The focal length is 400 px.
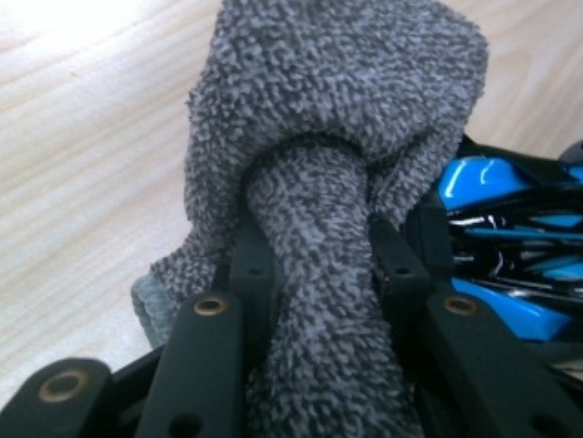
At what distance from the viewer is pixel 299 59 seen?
0.252 ft

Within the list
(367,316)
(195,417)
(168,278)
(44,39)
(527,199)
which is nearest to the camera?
(195,417)

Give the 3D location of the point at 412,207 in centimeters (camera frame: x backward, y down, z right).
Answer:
(-9.7, -0.3, 2.9)

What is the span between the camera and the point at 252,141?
7.9 cm

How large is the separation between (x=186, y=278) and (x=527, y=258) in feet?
0.301

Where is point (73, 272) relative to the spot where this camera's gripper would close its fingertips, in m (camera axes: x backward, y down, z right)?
(-0.003, 0.009, -0.071)

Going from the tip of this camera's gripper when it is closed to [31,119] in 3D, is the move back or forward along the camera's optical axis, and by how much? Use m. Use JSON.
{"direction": "forward", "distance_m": 0.019}

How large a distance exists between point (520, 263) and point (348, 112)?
0.069 meters

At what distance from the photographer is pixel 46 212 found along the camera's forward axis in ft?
0.399

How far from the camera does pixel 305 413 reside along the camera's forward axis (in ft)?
0.210

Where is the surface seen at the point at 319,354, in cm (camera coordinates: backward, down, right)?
(-6.7, 2.3, 0.5)

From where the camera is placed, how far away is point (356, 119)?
81 millimetres

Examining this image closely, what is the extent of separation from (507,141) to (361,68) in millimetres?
112

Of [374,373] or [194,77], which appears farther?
[194,77]

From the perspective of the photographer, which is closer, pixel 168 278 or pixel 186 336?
pixel 186 336

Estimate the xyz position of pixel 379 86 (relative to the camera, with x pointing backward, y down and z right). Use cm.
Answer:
(-8.2, -2.7, 1.8)

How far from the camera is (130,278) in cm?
11.9

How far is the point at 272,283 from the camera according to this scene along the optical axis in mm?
73

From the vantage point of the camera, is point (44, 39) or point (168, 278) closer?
point (168, 278)

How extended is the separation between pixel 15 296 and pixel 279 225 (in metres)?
0.087

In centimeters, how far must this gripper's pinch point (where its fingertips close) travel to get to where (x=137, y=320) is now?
5.5

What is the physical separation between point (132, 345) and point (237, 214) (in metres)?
0.054

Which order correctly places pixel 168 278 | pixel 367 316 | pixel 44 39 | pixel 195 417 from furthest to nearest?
pixel 44 39, pixel 168 278, pixel 367 316, pixel 195 417

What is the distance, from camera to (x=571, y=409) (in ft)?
0.159

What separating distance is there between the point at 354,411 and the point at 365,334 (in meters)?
0.012

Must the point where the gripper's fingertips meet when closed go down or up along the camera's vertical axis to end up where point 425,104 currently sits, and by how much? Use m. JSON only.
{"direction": "up", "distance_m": 0.032}

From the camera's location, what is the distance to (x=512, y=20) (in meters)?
0.195
